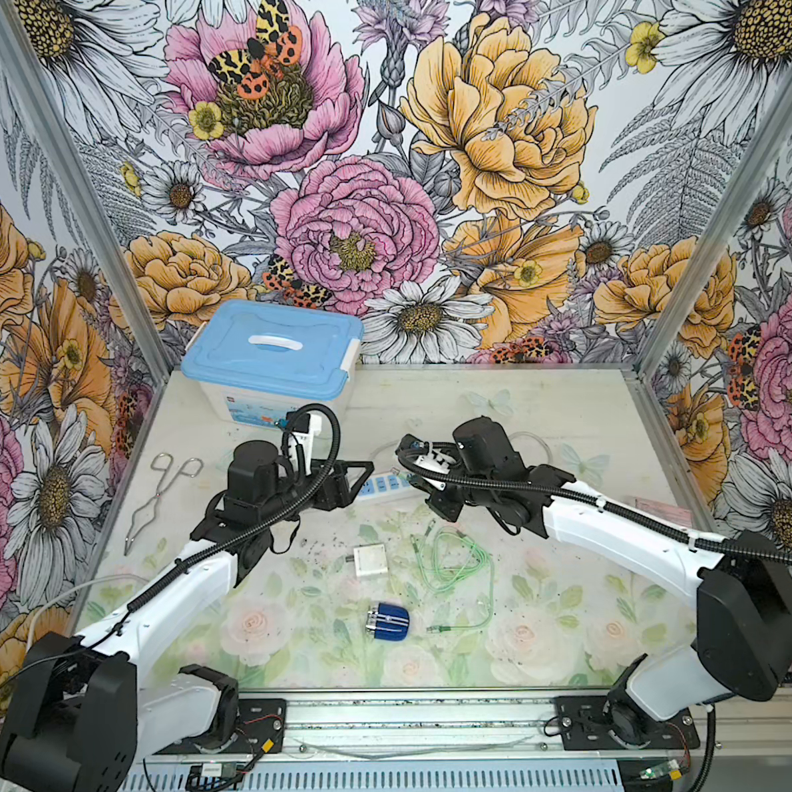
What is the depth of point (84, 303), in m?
0.957
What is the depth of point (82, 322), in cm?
94.9
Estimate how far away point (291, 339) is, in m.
1.041
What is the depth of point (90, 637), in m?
0.448
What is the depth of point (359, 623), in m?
0.852
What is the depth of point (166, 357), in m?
1.242
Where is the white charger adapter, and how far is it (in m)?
(370, 560), 0.891 m
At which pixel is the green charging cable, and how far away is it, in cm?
(446, 558), 92.8 cm
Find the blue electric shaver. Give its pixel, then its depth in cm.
(385, 621), 82.2 cm
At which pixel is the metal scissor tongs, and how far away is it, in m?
(163, 461), 1.066 m
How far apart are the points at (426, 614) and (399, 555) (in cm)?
11.6
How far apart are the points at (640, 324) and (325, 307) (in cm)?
74.1
